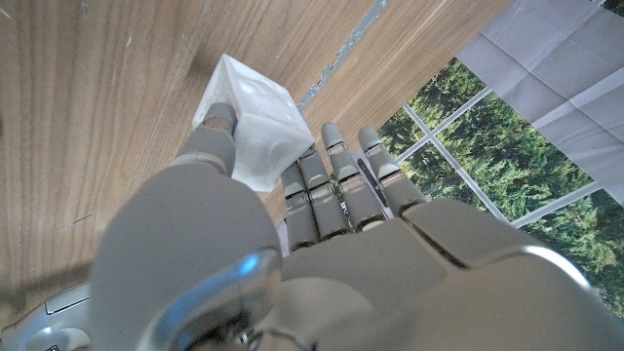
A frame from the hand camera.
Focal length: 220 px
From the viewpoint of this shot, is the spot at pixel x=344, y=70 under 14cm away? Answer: Nope
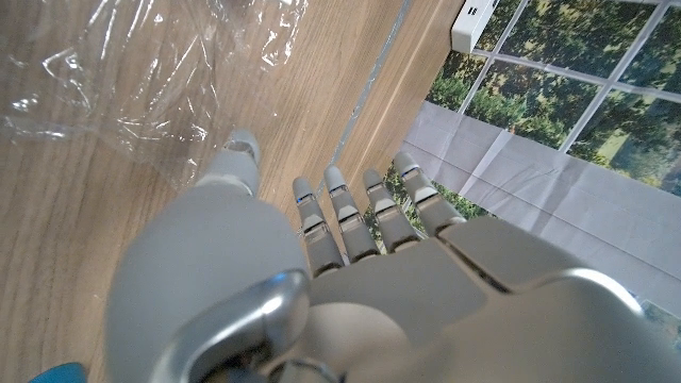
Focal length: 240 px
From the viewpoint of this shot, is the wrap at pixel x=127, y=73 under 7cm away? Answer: Nope
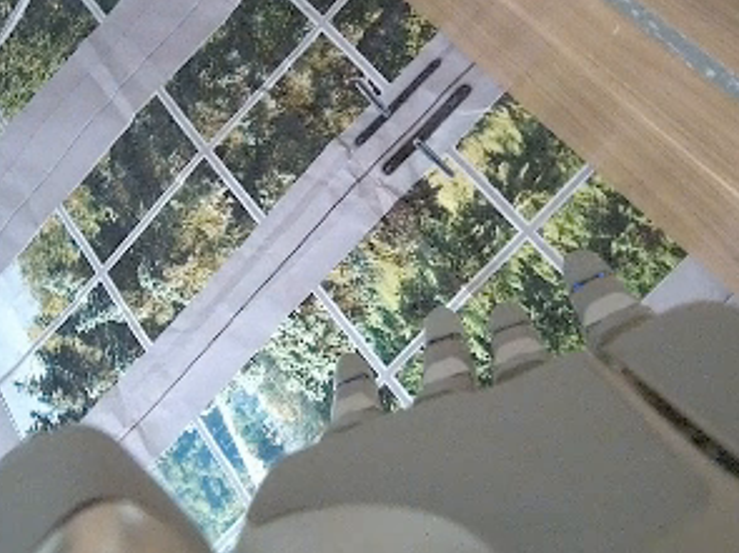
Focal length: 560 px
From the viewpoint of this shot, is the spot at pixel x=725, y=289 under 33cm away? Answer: Nope
